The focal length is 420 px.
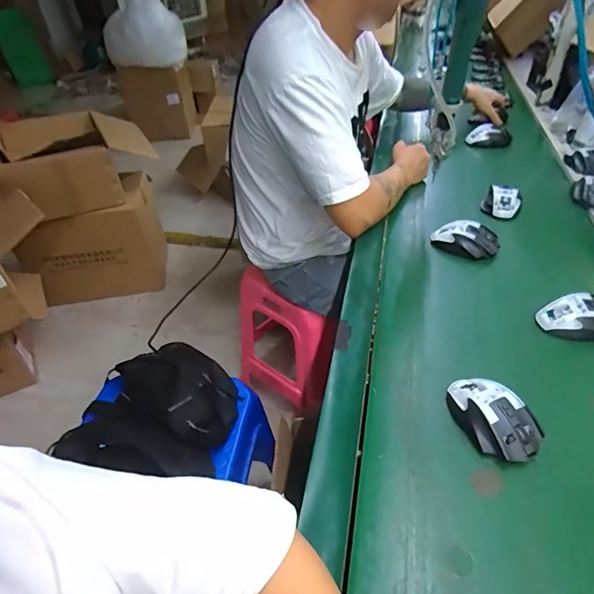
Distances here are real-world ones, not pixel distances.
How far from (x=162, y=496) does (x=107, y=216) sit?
1761 millimetres

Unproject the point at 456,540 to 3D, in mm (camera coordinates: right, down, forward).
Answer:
(155, 237, 382)

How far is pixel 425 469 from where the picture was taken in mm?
439

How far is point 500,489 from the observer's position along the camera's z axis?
0.42m

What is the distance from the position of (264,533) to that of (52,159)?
6.080ft

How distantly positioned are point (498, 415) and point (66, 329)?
6.061 ft

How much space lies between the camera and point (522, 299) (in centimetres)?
66.0

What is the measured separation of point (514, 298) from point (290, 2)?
64.0 cm

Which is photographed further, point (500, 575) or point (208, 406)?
point (208, 406)

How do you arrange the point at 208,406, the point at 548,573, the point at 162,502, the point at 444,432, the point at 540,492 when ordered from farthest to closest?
the point at 208,406, the point at 444,432, the point at 540,492, the point at 548,573, the point at 162,502

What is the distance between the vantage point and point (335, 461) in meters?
0.44

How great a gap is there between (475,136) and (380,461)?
1.04 m

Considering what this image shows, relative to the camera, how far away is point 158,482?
0.28 meters

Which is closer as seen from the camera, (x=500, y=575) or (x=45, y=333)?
(x=500, y=575)

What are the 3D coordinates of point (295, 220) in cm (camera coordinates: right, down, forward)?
(-0.2, -17.1, 96.5)

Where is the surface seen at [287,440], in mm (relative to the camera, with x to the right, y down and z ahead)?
(-17, 288, 816)

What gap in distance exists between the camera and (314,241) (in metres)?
0.99

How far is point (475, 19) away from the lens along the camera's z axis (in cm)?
65.4

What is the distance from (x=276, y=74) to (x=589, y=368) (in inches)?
25.03

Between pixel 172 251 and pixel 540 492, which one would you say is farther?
pixel 172 251

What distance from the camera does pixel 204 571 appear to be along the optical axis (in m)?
0.27

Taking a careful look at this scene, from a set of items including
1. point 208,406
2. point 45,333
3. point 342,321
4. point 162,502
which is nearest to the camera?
point 162,502

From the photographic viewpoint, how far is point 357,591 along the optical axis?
1.166 feet
